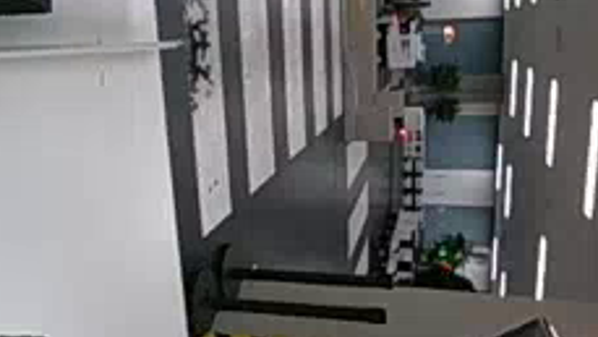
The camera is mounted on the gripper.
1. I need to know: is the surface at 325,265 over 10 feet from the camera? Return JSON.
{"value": true}
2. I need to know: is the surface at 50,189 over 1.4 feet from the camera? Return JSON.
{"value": true}
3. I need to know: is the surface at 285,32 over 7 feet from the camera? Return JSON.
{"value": true}
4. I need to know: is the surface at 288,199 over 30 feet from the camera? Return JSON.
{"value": false}
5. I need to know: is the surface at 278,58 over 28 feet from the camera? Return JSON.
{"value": false}
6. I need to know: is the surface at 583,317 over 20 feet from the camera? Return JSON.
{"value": false}
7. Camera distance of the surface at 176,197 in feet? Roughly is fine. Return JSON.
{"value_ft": 8}
